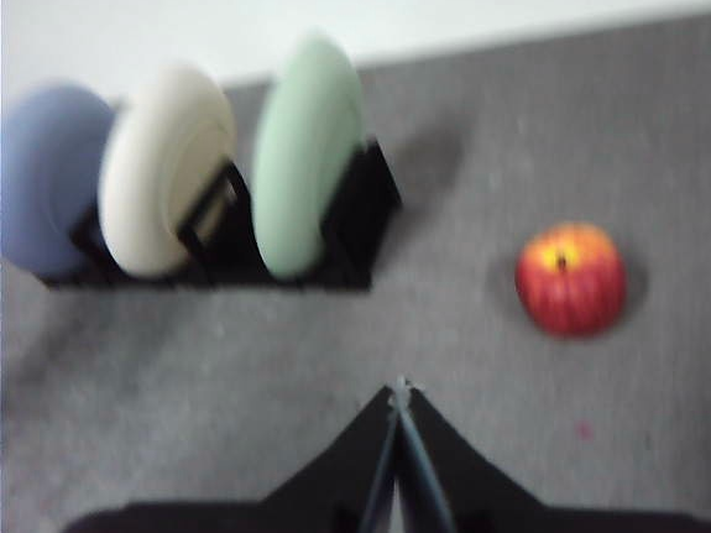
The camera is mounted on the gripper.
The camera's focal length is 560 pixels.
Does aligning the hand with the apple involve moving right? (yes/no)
yes

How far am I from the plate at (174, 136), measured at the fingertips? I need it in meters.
About 0.405m from the plate at (174, 136).

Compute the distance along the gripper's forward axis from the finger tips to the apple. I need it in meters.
I'd say 0.229m.

